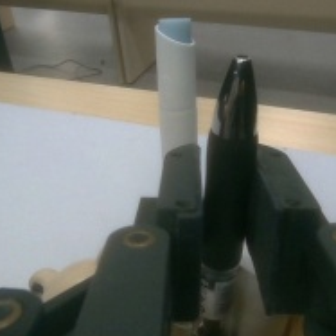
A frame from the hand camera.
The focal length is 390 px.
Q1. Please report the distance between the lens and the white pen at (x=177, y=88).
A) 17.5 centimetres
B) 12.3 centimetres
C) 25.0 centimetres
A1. B)

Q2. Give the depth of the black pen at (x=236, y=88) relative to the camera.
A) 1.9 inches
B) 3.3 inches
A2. B)

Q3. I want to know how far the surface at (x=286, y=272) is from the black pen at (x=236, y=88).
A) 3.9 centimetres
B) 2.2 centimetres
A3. A)

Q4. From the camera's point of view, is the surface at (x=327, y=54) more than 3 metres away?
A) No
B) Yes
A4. A)

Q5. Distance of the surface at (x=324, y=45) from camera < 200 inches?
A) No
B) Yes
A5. B)

